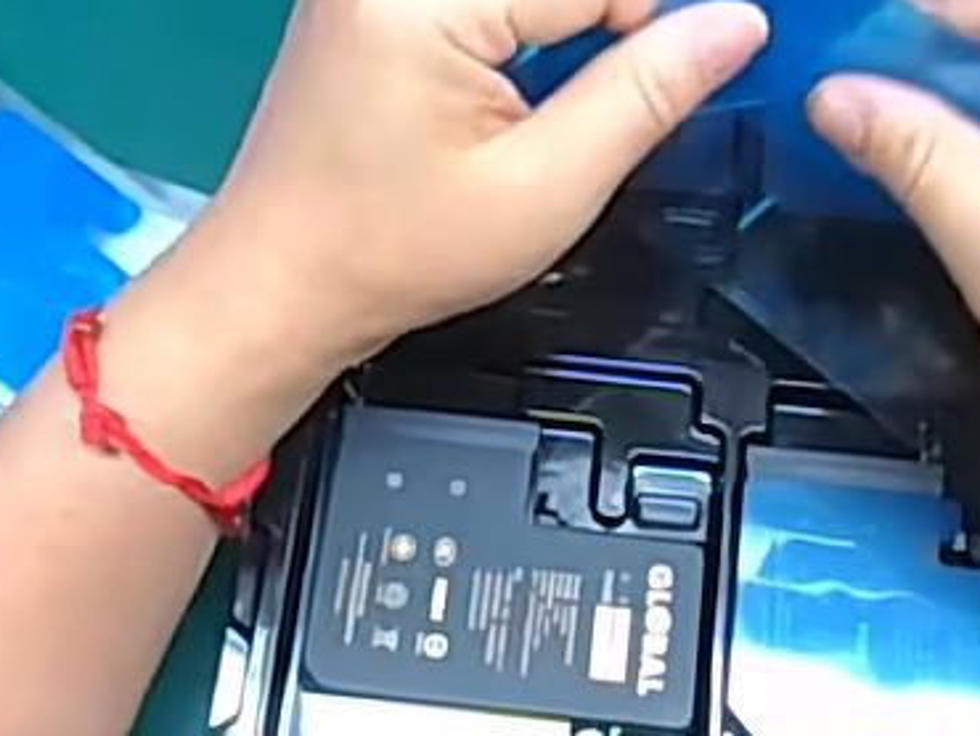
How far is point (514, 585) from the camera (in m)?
0.357
